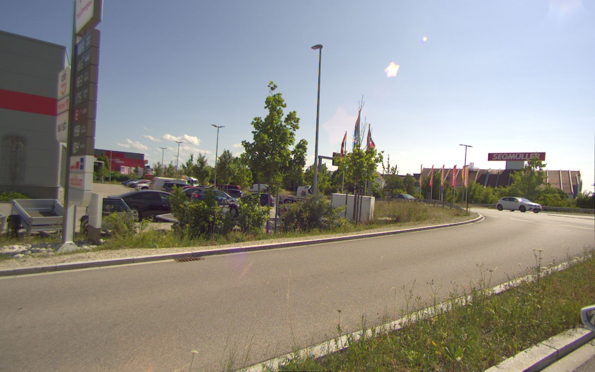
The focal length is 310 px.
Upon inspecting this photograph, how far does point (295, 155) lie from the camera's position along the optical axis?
11.9m

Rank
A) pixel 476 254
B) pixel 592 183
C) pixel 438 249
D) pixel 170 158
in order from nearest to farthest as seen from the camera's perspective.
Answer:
1. pixel 476 254
2. pixel 438 249
3. pixel 170 158
4. pixel 592 183

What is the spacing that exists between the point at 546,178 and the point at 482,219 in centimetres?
5004

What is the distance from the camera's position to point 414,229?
414 inches

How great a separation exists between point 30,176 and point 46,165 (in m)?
0.97

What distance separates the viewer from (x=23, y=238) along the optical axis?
8062 mm

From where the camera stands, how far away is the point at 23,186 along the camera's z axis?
17529 millimetres

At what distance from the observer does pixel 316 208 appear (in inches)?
480

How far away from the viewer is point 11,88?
17114 mm

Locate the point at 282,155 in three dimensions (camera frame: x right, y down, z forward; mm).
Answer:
(-640, -1143, 10998)

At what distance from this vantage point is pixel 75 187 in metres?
6.75

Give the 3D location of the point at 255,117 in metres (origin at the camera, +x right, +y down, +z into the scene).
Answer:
(-1.71, -2.64, 11.79)

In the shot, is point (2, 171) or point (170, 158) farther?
point (170, 158)

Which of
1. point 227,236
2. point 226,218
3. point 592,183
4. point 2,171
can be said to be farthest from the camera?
point 592,183

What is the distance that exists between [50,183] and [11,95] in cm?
504

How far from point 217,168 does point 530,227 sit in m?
26.2

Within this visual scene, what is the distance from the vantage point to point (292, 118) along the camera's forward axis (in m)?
11.6

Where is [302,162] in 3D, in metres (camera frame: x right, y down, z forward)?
(0.10, -0.98, 12.22)

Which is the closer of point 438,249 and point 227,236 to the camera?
point 438,249

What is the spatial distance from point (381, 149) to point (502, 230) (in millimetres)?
5478

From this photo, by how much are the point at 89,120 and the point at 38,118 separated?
15688 millimetres

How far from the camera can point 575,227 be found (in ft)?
40.1

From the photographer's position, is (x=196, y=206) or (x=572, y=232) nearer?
(x=196, y=206)
